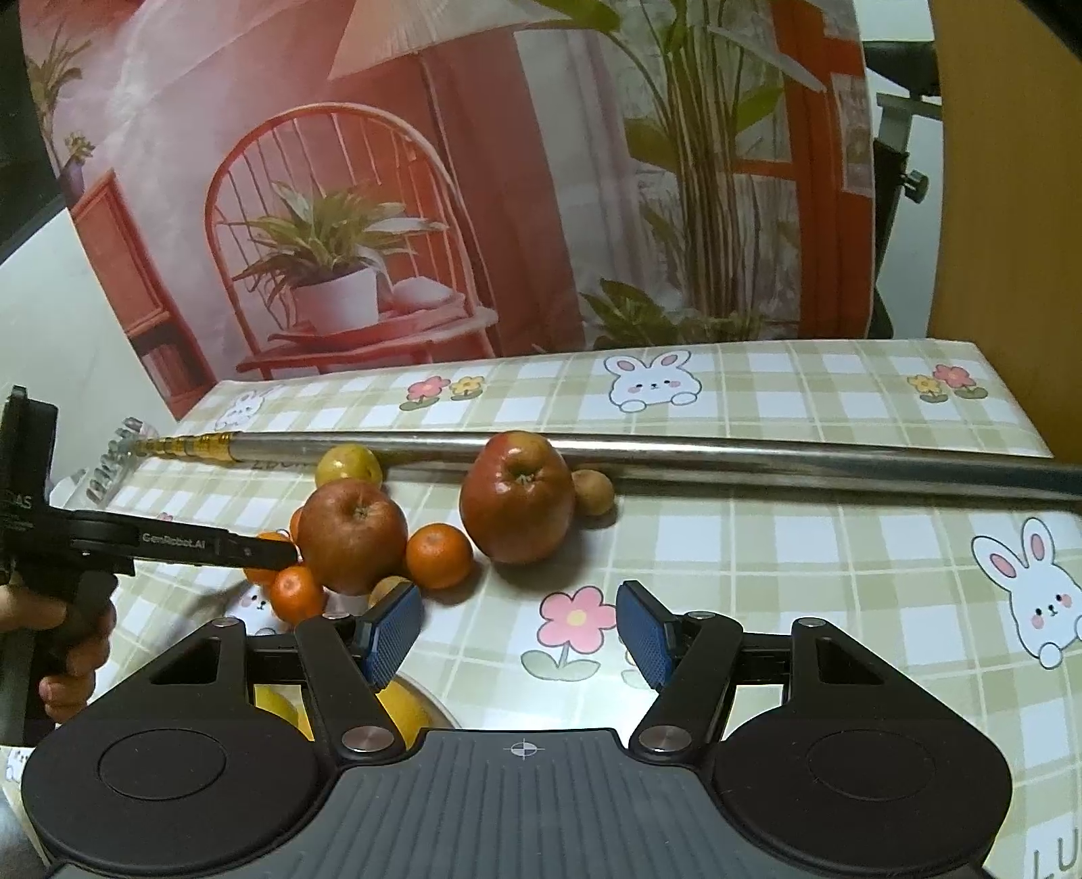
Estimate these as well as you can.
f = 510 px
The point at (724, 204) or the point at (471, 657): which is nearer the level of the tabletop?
the point at (471, 657)
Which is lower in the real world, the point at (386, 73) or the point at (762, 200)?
the point at (762, 200)
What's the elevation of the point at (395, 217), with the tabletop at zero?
5.1 inches
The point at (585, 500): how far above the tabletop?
0.7 inches
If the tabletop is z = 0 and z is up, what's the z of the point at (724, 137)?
6.5 inches
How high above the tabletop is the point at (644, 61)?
10.4 inches
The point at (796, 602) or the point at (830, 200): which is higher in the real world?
the point at (830, 200)
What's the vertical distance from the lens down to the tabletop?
9.0 inches
